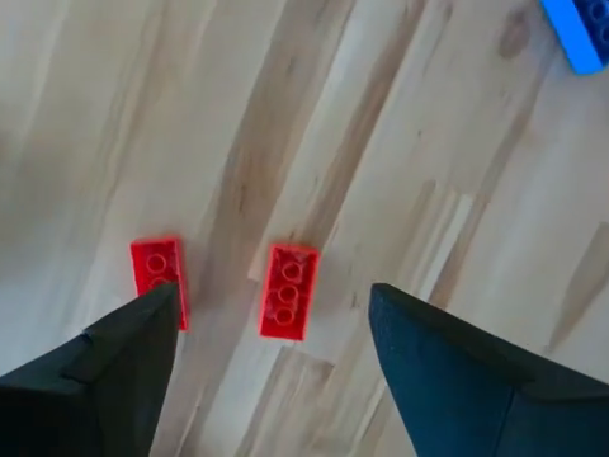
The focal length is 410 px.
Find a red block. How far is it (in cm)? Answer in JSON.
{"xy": [294, 259], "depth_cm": 28.3}
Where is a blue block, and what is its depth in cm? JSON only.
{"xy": [599, 27], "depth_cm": 25.8}
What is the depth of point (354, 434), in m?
0.33
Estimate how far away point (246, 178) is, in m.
0.29
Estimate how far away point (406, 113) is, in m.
0.29
